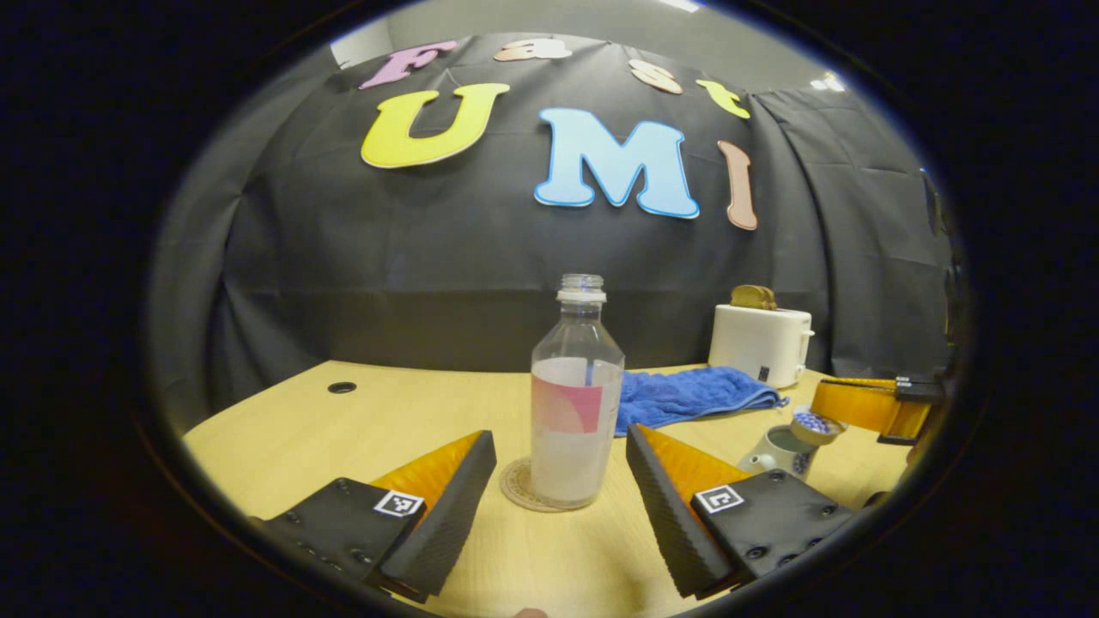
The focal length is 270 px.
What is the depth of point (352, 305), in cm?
47.5
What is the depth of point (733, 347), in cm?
48.7
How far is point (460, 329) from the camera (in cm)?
51.9
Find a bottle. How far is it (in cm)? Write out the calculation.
Pixel: (578, 359)
Opposite edges: (531, 391), (620, 391)
Apparent size = 620 - 531 = 89 px
Physical size ≈ 5.9 cm
Depth = focal length * physical size / apparent size = 270 * 5.9 / 89 = 17.9 cm
